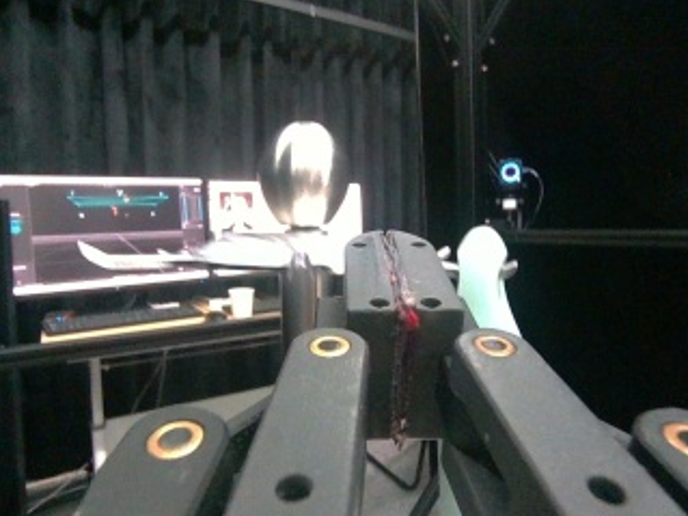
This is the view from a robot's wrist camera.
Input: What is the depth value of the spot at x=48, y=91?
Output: 172.7 centimeters
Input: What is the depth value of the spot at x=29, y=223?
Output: 134.3 centimeters
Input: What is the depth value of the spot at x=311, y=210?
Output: 15.6 centimeters
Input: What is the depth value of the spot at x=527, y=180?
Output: 149.9 centimeters
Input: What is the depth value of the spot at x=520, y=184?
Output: 150.3 centimeters
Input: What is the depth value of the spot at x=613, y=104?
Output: 126.3 centimeters
